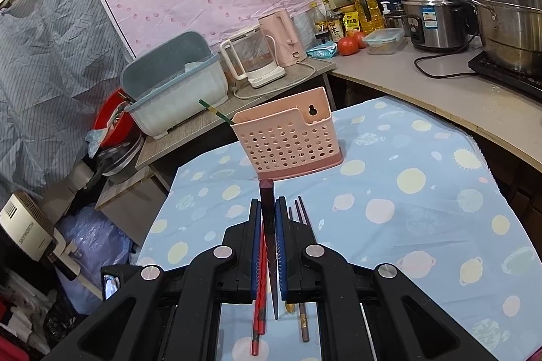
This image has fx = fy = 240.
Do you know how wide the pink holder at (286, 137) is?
Approx. 179 millimeters
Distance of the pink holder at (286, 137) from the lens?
Approx. 429 millimeters
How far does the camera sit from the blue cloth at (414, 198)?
Approx. 310 millimeters
